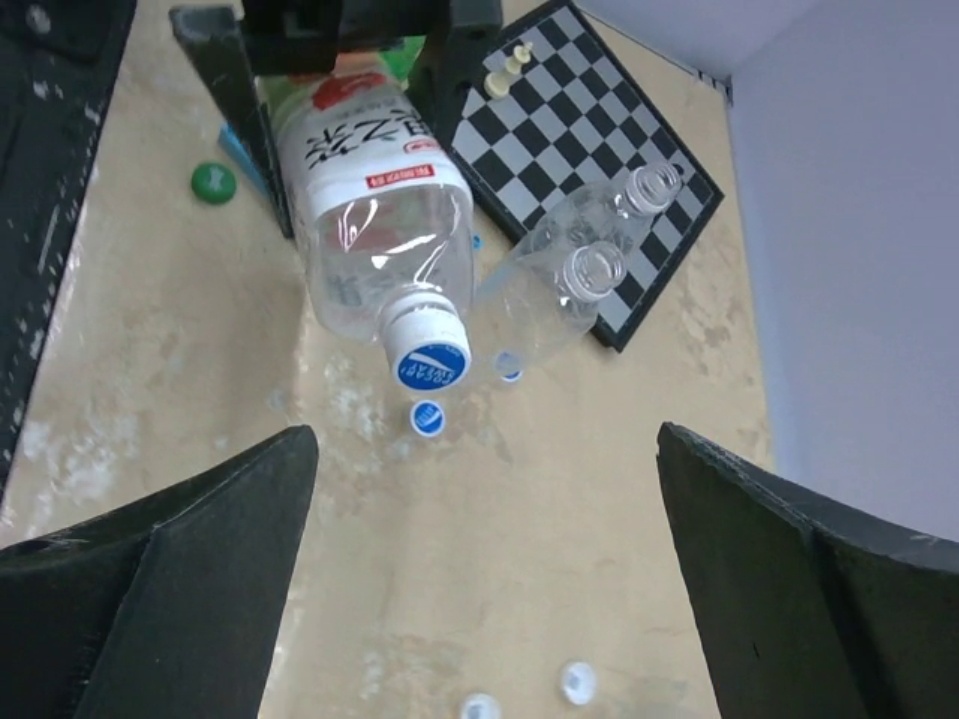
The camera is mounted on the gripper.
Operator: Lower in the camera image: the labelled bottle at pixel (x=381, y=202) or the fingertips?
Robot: the fingertips
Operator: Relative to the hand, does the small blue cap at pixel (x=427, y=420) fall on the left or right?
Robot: left
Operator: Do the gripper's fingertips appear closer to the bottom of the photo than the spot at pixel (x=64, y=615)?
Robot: no
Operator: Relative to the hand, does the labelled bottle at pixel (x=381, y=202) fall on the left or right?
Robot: left
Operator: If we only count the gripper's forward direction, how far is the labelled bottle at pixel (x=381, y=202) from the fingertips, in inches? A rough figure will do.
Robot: 4
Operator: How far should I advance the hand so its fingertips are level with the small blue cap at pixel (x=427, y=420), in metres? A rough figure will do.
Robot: 0.18
